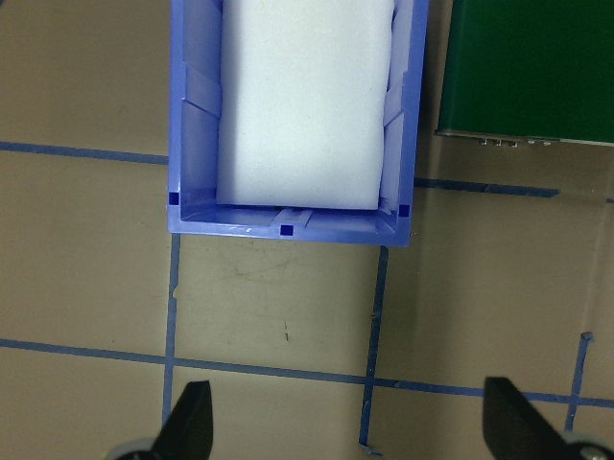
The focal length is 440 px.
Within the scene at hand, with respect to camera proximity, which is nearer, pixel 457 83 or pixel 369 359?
pixel 457 83

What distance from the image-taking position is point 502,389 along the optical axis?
129 millimetres

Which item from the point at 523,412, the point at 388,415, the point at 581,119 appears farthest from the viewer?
the point at 388,415

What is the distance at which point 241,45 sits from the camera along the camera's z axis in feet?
1.472

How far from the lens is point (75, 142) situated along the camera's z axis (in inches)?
19.81

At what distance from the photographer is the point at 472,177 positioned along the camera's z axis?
48.6 cm

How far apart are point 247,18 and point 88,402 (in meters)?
0.484

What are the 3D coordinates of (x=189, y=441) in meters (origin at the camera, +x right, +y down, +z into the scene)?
(-0.032, 0.055, 0.116)

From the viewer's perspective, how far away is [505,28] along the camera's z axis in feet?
1.314

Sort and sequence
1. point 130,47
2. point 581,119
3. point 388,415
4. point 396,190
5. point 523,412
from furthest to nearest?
point 388,415 > point 130,47 > point 581,119 > point 396,190 > point 523,412

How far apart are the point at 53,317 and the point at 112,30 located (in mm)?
341

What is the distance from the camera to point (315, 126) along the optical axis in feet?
1.497

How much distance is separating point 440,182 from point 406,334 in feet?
0.585

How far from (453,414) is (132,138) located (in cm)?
48.8

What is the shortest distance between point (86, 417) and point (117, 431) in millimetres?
42

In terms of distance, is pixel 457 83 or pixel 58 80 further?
pixel 58 80

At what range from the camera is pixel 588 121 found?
1.333 ft

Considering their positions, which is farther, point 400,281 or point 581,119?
point 400,281

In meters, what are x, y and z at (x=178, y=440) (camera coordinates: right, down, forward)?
(-0.032, 0.052, 0.109)

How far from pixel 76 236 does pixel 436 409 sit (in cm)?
46.9

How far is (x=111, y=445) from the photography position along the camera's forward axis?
1.808 feet

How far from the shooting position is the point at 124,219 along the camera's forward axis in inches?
20.15

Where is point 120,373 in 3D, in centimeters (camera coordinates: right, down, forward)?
(-23.1, 17.3, 53.7)
